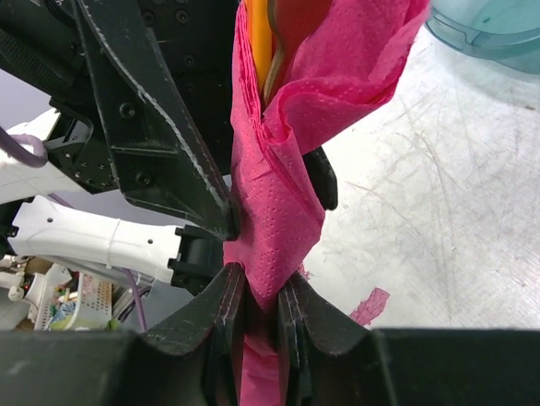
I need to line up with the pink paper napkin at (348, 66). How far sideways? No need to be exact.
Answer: 1 in to the right.
